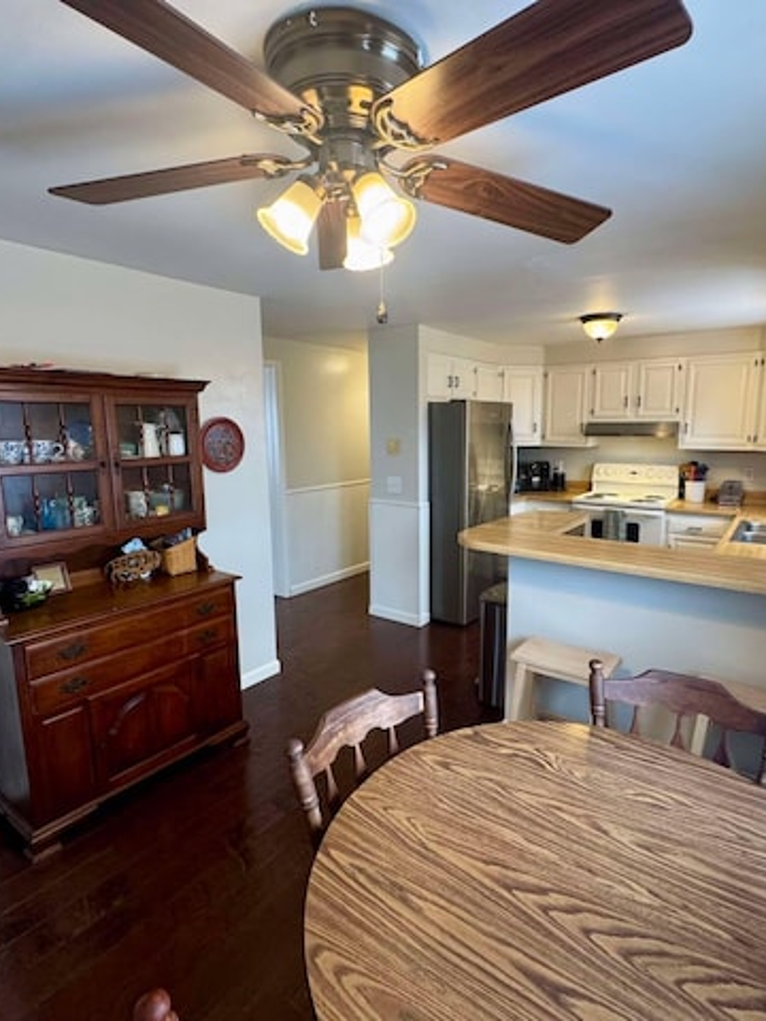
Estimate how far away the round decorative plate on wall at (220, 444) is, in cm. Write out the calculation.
Opposite edges: (222, 416), (222, 473)
Real size ≈ 30.9 cm
Apparent size = 473 - 416 = 57 px
Focal length ≈ 550 px
Distance from the camera = focal length · real size / apparent size = 550 · 30.9 / 57 = 298.2 cm
